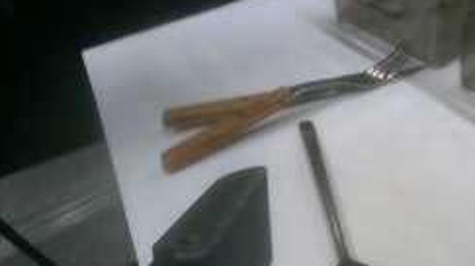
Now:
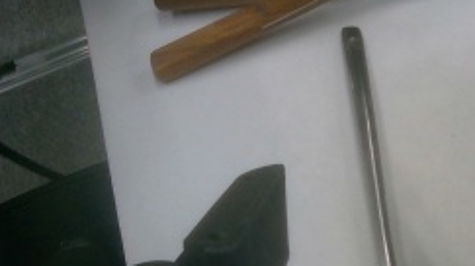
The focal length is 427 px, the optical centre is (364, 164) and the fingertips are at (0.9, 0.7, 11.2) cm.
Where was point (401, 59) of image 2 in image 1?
[343, 135]
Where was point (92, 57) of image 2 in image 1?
[116, 169]
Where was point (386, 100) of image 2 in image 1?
[334, 161]
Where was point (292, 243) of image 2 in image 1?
[275, 246]
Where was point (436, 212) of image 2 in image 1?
[376, 221]
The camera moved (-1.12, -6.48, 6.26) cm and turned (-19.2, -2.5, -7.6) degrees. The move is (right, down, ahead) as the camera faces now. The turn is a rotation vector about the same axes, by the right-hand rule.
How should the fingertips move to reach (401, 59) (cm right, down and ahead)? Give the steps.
Same point in image 1: (343, 135)
Lens distortion: small
Corrected for the turn = (343, 135) rotated by (19.2, 2.5, 7.6) degrees = (375, -19)
Shift in y = -19 - 59 = -78 px
Pixels from centre = -19 - 164 = -183 px
Depth = (focal length * move down - pixels from centre * move ahead) / shift = (427 * (-6.48) - (-183) * 6.26) / (-78) = (-2766.96 - (-1145.58)) / (-78) = -1621.38 / (-78) = 20.8 cm
Right of the camera = (x - centre x) * depth / focal length = (401 - 364) * 20.8 / 427 = 1.8 cm
Down from the camera = (y - centre y) * depth / focal length = (59 - 164) * 20.8 / 427 = -5.1 cm
Offset = (right, down, depth) - fingertips = (1.8, -5.1, 20.8) - (0.9, 0.7, 11.2) = (0.9, -5.8, 9.6) cm
Would closing now pinch that exact spot? no
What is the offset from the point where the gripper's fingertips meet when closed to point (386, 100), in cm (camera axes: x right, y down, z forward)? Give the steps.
Same point in image 1: (334, 161)
Lens distortion: small
Corrected for the turn = (334, 161) rotated by (19.2, 2.5, 7.6) degrees = (362, 9)
Shift in y = 9 - 100 = -91 px
Pixels from centre = 9 - 164 = -155 px
Depth = (focal length * move down - pixels from centre * move ahead) / shift = (427 * (-6.48) - (-155) * 6.26) / (-91) = (-2766.96 - (-970.3)) / (-91) = -1796.66 / (-91) = 19.7 cm
Right of the camera = (x - centre x) * depth / focal length = (386 - 364) * 19.7 / 427 = 1.0 cm
Down from the camera = (y - centre y) * depth / focal length = (100 - 164) * 19.7 / 427 = -3.0 cm
Offset = (right, down, depth) - fingertips = (1.0, -3.0, 19.7) - (0.9, 0.7, 11.2) = (0.1, -3.7, 8.5) cm
Would closing now pinch that exact spot? no
